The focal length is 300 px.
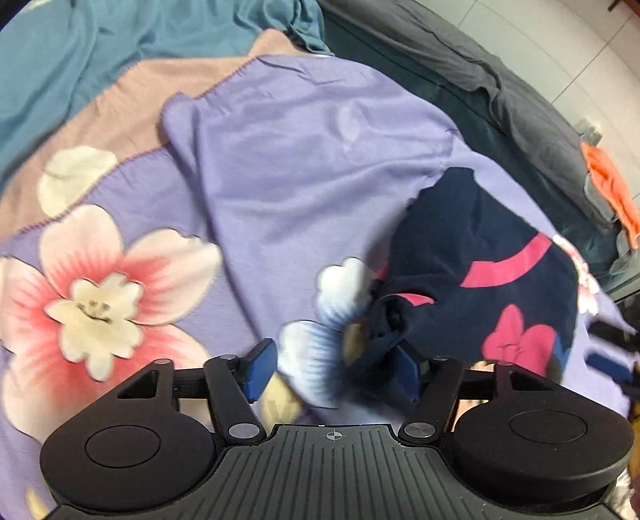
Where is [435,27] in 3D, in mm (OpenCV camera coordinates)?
(353, -828, 710)

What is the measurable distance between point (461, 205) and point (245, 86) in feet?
0.721

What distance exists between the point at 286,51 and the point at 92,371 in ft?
1.177

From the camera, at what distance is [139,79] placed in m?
0.179

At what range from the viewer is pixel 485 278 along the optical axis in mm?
204

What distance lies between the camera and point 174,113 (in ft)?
0.602

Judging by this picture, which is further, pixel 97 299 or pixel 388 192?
pixel 388 192

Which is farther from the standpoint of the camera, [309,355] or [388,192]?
[388,192]

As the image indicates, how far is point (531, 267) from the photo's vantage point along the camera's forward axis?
239 millimetres

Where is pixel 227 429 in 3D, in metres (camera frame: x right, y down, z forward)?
(-0.025, 0.038, 0.062)

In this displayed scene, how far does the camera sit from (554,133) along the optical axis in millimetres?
590

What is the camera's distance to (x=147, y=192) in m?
0.168

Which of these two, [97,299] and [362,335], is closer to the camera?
[97,299]

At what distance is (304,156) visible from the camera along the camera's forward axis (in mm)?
228

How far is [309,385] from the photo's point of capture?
154mm

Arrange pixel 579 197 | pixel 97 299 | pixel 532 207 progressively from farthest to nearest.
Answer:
pixel 579 197 > pixel 532 207 > pixel 97 299

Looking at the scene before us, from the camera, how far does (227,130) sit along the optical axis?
214mm

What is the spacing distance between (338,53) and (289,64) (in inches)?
28.83

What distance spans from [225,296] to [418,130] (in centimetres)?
26.9

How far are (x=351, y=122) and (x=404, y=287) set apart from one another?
18.1 cm

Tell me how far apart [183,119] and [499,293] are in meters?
0.281

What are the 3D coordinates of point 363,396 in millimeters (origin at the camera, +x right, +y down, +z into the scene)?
(19, 73, 164)

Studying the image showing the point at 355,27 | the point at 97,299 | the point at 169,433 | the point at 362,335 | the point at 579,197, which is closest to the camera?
the point at 169,433
